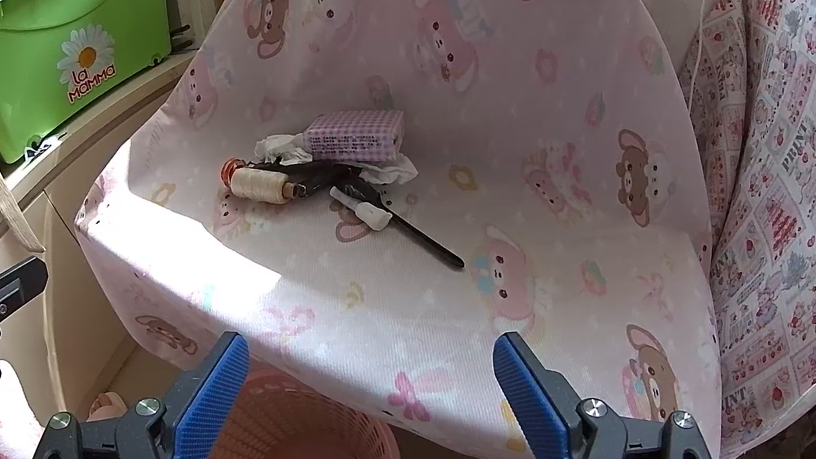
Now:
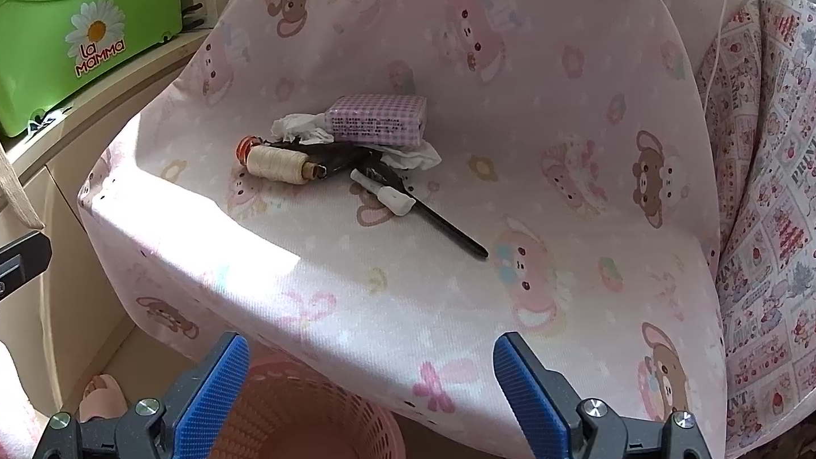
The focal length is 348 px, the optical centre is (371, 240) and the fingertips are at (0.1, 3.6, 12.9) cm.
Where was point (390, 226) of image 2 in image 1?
[367, 242]
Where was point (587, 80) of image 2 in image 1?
[562, 83]
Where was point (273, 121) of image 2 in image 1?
[256, 143]
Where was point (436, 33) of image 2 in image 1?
[410, 47]
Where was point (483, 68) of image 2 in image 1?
[457, 78]
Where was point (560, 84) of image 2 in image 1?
[535, 89]
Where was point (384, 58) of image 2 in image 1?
[362, 74]
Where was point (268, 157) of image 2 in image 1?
[250, 179]
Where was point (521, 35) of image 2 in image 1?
[493, 43]
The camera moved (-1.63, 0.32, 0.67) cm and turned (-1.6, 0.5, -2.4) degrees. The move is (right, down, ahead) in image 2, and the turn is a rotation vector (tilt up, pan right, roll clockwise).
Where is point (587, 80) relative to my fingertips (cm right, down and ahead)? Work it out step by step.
In image 1: (562, 83)
Lens distortion: too large to triangulate
Estimated depth ≈ 21.6 cm
Right of the camera ≈ 17.1 cm
Down from the camera ≈ -12.8 cm
Offset = (right, down, depth) - fingertips = (17.1, -12.8, 21.6) - (0.1, 3.6, 12.9) = (17.0, -16.4, 8.7) cm
If I closed now, would that point be between the fingertips? no
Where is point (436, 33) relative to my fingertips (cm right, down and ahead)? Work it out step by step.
In image 1: (410, 47)
Lens distortion: too large to triangulate
Estimated depth ≈ 24.5 cm
Right of the camera ≈ 5.3 cm
Down from the camera ≈ -17.0 cm
Offset = (right, down, depth) - fingertips = (5.3, -17.0, 24.5) - (0.1, 3.6, 12.9) = (5.2, -20.6, 11.6) cm
If I closed now, would that point be between the fingertips? no
